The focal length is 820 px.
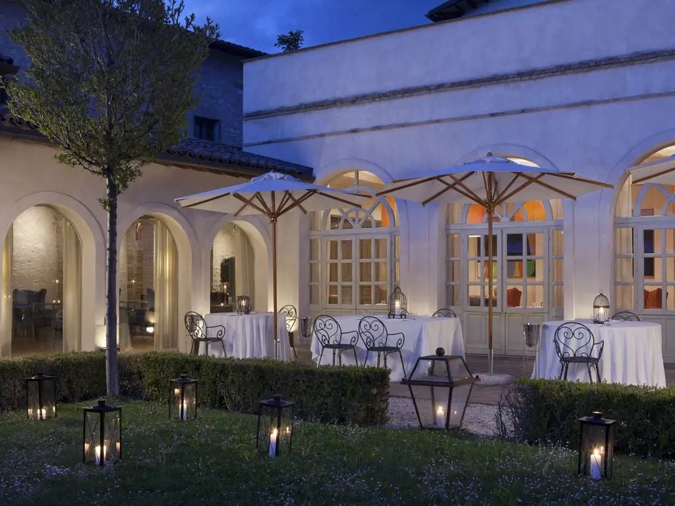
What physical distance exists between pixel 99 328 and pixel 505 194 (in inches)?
232

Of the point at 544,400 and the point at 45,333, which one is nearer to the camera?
the point at 544,400

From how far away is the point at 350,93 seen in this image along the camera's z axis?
553 inches

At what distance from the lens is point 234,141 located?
20125mm

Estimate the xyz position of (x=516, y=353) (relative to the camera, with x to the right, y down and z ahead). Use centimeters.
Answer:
(276, 155, 1271)

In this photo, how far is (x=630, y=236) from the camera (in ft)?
39.4

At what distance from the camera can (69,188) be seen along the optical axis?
11.2 meters

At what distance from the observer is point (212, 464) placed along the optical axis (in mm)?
5516

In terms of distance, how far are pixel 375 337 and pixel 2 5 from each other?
10.5 metres

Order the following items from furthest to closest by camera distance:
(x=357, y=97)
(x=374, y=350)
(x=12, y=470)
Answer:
(x=357, y=97), (x=374, y=350), (x=12, y=470)

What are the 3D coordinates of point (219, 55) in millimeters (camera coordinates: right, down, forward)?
(-2823, -4710, 19641)

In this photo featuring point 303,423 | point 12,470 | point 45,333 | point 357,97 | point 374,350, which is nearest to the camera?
point 12,470

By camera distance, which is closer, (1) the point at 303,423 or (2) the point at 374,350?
(1) the point at 303,423

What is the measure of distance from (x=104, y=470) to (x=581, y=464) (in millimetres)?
3045

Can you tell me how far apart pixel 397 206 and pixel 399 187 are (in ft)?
10.5

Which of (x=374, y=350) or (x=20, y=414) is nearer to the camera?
(x=20, y=414)

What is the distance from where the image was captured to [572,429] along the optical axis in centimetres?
605

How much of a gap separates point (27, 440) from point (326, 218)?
8.85m

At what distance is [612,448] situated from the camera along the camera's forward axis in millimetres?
5062

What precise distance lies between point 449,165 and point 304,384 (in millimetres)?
6682

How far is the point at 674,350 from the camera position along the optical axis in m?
11.5

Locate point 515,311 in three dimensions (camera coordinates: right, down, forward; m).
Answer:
(2.75, 0.91, 12.72)

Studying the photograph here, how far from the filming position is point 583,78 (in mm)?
11852
